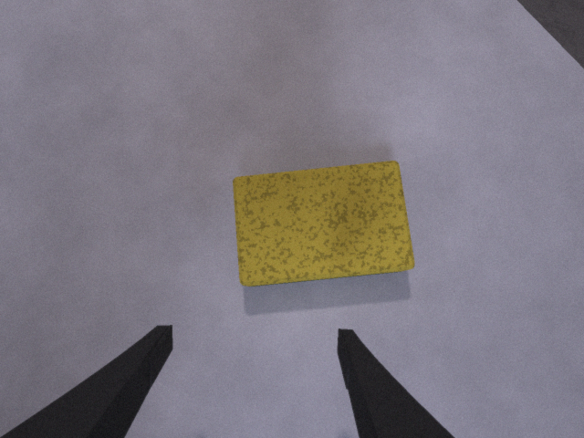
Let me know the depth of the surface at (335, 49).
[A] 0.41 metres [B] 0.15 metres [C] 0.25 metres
[C]
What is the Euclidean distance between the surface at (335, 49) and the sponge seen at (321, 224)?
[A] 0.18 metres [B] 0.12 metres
[B]
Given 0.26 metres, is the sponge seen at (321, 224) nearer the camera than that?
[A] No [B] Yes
[B]
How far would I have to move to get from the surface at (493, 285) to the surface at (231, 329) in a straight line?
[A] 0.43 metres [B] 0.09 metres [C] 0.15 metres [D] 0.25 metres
[C]
